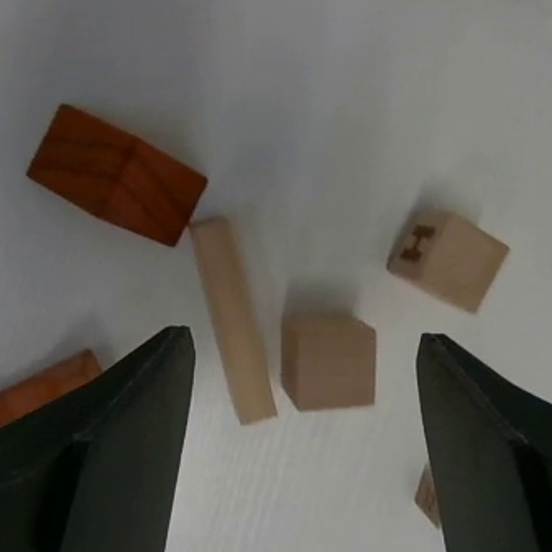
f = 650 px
[INFO] breadth of the red-brown block near (96, 165) (cm): 2.8
[INFO] line length the red-brown block near (96, 165) to the tan block near (326, 349) (cm): 10.1
[INFO] estimated depth of the tan block near (326, 349) (cm): 23.2
[INFO] the red-brown block near (96, 165) end-to-end length (cm): 5.7
